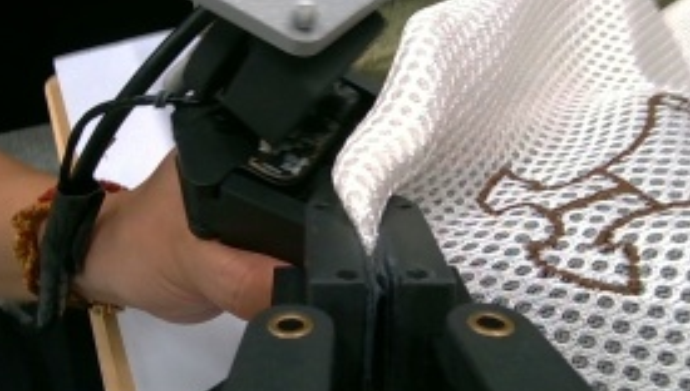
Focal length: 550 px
Going straight from the surface at (129,244) to the surface at (58,126) covers 0.303 meters.
Of the surface at (390,314) and the surface at (33,251), the more distant from the viewpoint is the surface at (33,251).
Between the surface at (217,51) and the surface at (370,359), the one more in the foreground is the surface at (370,359).
The depth of the surface at (58,126) is 0.443 meters.
